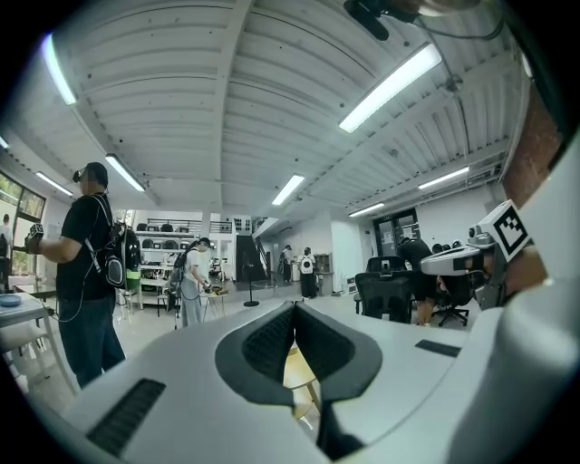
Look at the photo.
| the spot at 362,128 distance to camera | 1.53 m. |
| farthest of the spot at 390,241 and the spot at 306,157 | The spot at 390,241. |
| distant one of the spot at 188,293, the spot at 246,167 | The spot at 246,167. |
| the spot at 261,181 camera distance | 2.91 m. |
